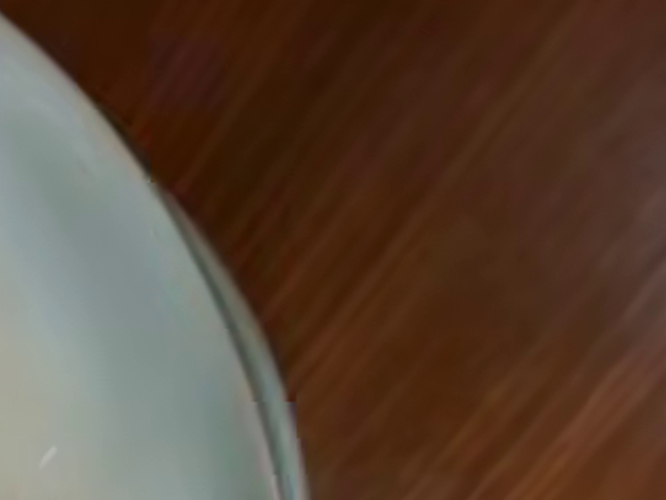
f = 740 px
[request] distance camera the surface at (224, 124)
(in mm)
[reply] About 145 mm from the camera.
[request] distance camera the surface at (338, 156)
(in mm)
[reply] About 145 mm from the camera.
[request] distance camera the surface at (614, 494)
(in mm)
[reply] About 146 mm from the camera.
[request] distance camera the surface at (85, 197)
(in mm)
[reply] About 128 mm from the camera.
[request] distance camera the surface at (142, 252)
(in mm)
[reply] About 130 mm from the camera.
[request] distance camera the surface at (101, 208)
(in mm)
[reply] About 128 mm from the camera.
